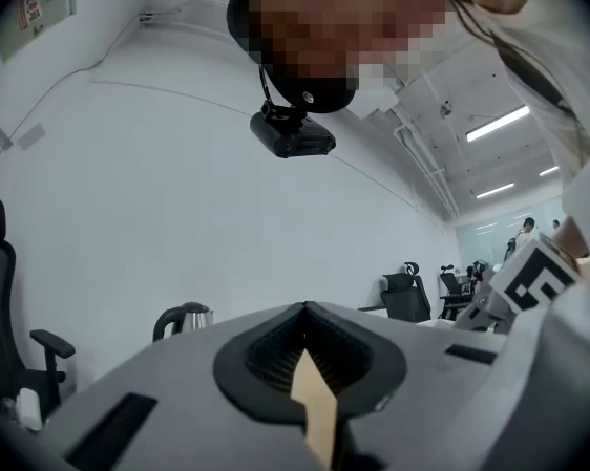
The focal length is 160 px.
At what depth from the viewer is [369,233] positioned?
4.584 feet

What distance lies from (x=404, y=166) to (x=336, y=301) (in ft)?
10.04

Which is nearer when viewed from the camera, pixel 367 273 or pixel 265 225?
pixel 265 225

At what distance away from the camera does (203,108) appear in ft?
2.50

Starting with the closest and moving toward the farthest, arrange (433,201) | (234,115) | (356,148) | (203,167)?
1. (203,167)
2. (234,115)
3. (356,148)
4. (433,201)

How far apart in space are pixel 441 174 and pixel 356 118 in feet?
6.56

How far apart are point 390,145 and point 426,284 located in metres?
2.56

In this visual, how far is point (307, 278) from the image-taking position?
3.131ft

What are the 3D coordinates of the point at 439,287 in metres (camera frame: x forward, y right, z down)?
(2.593, 3.034, 1.159)

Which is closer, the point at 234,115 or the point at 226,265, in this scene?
the point at 226,265

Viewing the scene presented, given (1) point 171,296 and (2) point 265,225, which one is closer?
(1) point 171,296

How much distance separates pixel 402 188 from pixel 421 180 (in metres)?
1.73

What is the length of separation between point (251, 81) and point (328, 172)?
107.7 cm

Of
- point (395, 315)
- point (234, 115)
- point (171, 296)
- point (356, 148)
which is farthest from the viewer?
point (356, 148)

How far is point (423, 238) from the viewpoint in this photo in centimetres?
235.2

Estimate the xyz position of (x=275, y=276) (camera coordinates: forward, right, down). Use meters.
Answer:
(0.850, -0.105, 0.223)

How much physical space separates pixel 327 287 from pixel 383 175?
1.74m

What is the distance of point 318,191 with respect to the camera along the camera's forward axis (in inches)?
45.10

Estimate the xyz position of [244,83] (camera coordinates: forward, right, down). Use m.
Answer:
(0.963, -0.433, -1.258)

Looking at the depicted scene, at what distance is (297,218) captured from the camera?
0.99m

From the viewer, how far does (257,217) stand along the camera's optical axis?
0.85 metres

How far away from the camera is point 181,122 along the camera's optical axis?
0.68 m

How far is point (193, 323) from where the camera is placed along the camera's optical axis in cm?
40.2
